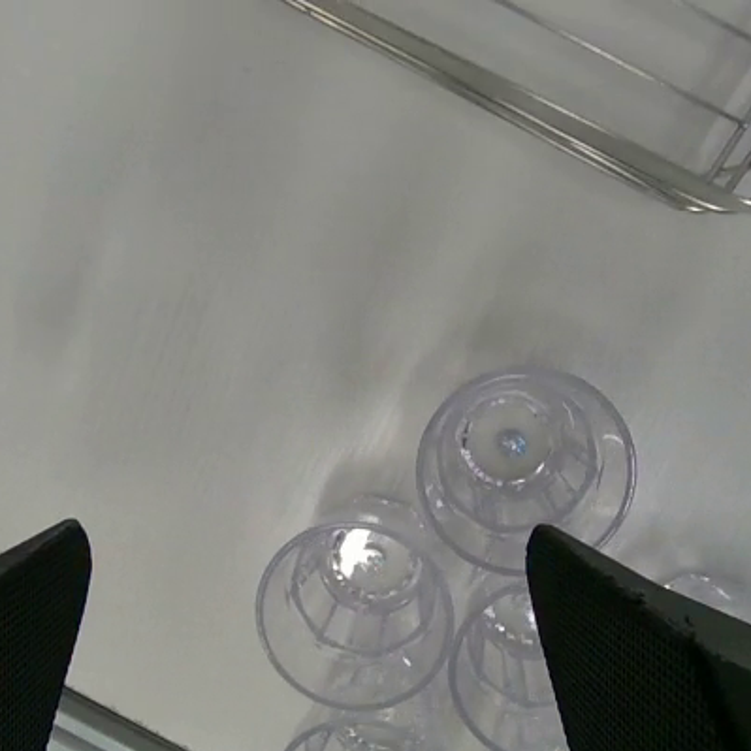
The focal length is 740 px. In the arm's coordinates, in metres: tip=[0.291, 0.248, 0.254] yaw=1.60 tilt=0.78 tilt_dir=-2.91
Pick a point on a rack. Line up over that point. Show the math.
Rack: pixel (721, 104)
Spot straight below the gripper: (399, 435)
Error right in the picture ≈ 0.143 m
Error up in the picture ≈ 0.154 m
Picture right, in the arm's axes = (cos(yaw), sin(yaw)) = (cos(1.60), sin(1.60)) = (-0.029, 1.000)
Picture up, in the arm's axes = (-sin(yaw), cos(yaw)) = (-1.000, -0.029)
Move = error right · picture right + error up · picture up = 0.143 · (-0.029, 1.000) + 0.154 · (-1.000, -0.029) = (-0.158, 0.139) m
Target = tip + move = (0.291, 0.248) + (-0.158, 0.139) = (0.133, 0.387) m
Distance to move = √((-0.158)² + 0.139²) = 0.210 m
Lined up to begin with (within 0.02 m)? 0.210 ≥ 0.02, so no
